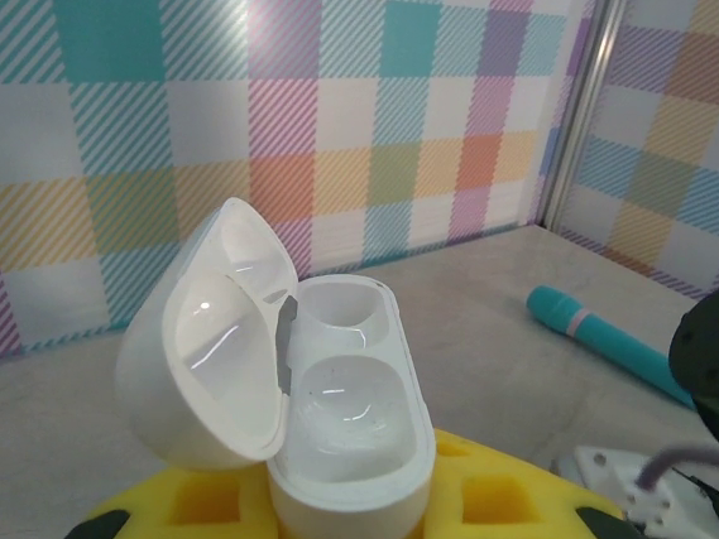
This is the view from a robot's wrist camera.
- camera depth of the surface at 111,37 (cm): 44.1
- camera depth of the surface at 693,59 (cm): 73.2
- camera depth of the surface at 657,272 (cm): 83.3
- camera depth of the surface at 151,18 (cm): 45.3
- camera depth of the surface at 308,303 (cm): 9.7
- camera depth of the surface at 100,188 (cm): 49.1
